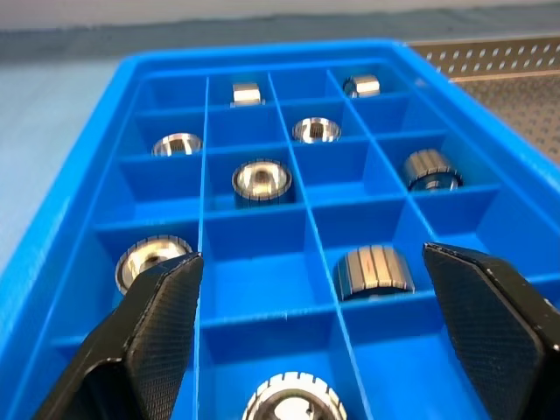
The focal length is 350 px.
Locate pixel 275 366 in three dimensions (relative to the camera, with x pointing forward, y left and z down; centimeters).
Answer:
(14.8, 0.3, 6.7)

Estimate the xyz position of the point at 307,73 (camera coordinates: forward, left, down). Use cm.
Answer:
(27.0, -2.0, -10.8)

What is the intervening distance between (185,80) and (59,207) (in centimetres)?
15.2

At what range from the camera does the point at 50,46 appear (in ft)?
1.47

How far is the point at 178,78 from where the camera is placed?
25.4cm

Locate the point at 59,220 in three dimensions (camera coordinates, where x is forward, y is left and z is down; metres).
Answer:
(0.133, 0.086, 0.004)

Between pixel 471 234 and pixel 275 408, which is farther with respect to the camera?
pixel 471 234

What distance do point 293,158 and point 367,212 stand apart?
53mm

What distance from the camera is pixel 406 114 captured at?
26.2 centimetres

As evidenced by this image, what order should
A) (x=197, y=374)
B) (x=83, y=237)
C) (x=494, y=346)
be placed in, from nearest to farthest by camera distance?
(x=494, y=346) → (x=197, y=374) → (x=83, y=237)

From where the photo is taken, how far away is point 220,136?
0.24 m

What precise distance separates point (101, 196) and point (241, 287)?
3.27 inches

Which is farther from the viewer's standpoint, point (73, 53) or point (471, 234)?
point (73, 53)

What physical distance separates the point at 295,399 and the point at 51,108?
1.169 ft

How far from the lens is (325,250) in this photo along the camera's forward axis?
0.640ft

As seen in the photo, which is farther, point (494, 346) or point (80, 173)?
point (80, 173)

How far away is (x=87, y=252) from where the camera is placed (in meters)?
0.15

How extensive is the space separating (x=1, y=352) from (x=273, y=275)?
0.380 feet

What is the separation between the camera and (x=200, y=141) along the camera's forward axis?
23.5 cm

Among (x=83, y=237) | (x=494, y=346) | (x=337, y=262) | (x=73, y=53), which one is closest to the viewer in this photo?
(x=494, y=346)

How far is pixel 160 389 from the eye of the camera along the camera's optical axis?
70 millimetres

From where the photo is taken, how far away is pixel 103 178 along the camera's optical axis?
17.4 centimetres
